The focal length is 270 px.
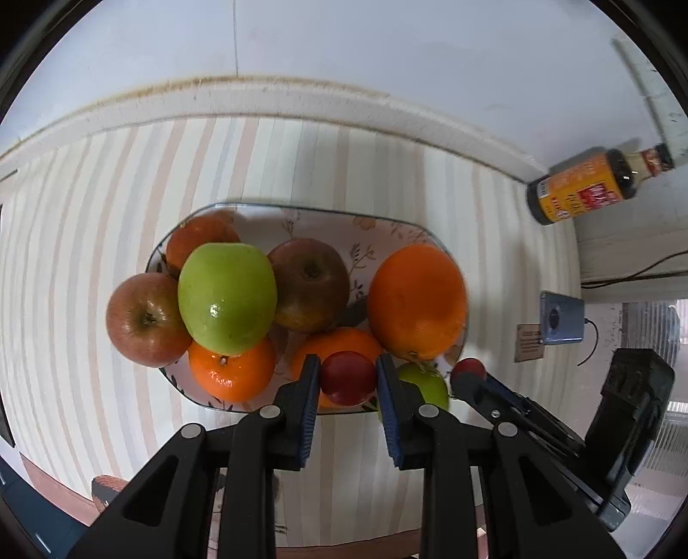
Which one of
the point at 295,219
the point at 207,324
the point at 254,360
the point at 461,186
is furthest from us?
the point at 461,186

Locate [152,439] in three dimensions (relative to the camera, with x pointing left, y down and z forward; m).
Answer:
(0.187, 0.142, 0.173)

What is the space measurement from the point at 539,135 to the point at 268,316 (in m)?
0.345

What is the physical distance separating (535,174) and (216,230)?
398 mm

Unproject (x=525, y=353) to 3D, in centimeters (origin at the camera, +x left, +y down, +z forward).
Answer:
(-23.7, 8.1, 28.4)

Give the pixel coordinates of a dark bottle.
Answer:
(602, 183)

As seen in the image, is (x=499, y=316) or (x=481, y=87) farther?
(x=499, y=316)

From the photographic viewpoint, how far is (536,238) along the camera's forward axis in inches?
11.93

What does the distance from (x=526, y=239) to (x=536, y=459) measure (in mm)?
338

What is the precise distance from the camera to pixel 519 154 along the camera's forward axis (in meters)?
0.252

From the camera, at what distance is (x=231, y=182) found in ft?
0.684

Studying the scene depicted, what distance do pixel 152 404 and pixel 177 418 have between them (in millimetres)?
29

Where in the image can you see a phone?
(562, 317)

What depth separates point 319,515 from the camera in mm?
207

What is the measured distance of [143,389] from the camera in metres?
0.176

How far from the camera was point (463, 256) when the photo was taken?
26.3 cm

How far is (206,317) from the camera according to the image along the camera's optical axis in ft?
0.373

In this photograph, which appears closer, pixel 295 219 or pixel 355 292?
pixel 295 219

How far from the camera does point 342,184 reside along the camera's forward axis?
0.234m

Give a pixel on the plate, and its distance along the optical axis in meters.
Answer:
(301,224), 0.201 meters
